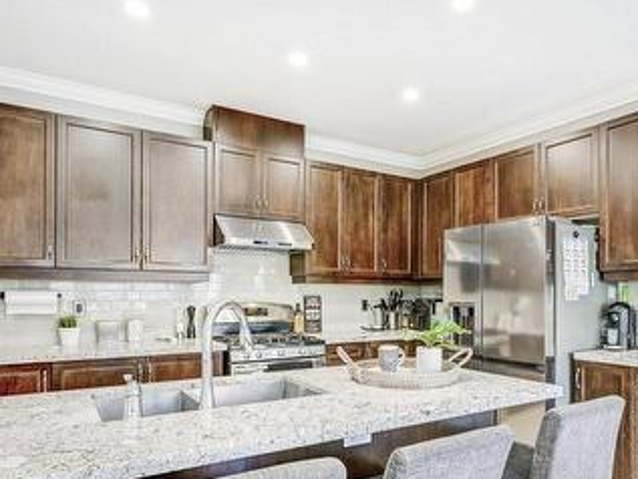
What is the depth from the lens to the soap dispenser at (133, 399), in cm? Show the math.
Edge pixels: (132, 374), (132, 419)
True size across the view ≈ 14.2 cm
Size in the image = 419 - 374 = 45 px
Focal length ≈ 510 px
Depth = focal length · true size / size in the image = 510 · 14.2 / 45 = 160.9 cm
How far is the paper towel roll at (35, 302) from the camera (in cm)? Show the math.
Edge pixels: (2, 301), (60, 301)
True size across the view ≈ 38.7 cm
Size in the image = 60 - 2 = 58 px
Depth = focal length · true size / size in the image = 510 · 38.7 / 58 = 340.3 cm
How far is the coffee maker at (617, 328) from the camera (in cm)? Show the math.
Edge pixels: (619, 301), (619, 347)
True size across the view ≈ 32.1 cm
Size in the image = 347 - 301 = 46 px
Depth = focal length · true size / size in the image = 510 · 32.1 / 46 = 355.9 cm
